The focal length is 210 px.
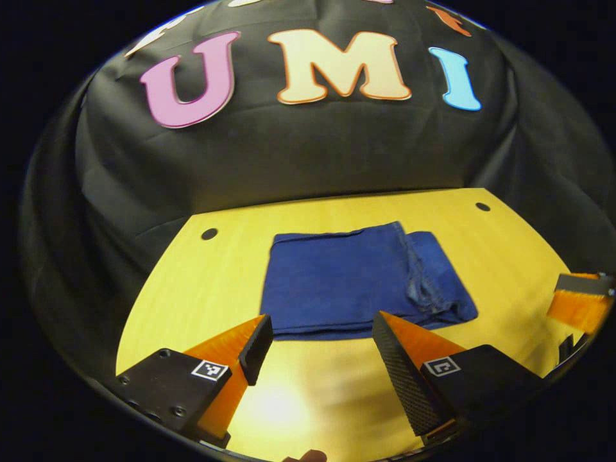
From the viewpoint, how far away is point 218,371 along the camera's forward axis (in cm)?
6.5

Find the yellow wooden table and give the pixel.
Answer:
[506,244]

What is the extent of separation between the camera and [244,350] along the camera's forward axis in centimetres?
9.4

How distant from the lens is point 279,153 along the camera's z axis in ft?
1.529

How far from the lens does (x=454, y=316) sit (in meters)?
0.254

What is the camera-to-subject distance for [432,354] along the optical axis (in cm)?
7.5

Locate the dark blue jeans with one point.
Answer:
(352, 282)

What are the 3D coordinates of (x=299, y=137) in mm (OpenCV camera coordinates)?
(-22, -251, 441)

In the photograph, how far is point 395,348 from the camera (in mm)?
93

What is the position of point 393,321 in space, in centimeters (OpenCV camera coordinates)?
(6.0, 7.3, 12.3)

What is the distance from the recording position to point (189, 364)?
0.065 metres

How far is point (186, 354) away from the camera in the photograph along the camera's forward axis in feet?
0.241
